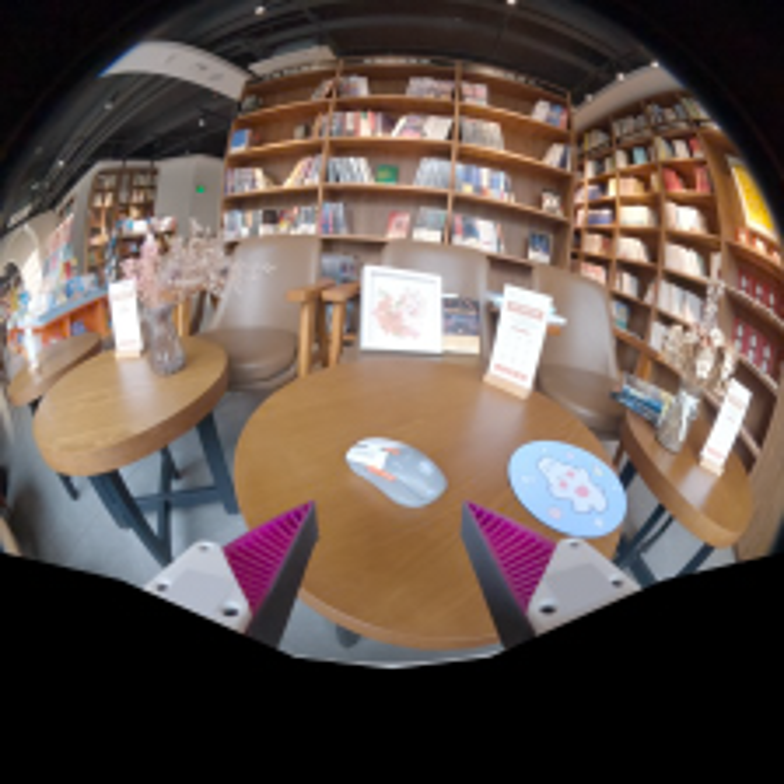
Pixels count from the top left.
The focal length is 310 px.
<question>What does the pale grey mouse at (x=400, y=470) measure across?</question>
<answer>Just about 5.7 cm.</answer>
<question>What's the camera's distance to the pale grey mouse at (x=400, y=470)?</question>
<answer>The pale grey mouse at (x=400, y=470) sits about 33.5 cm away.</answer>
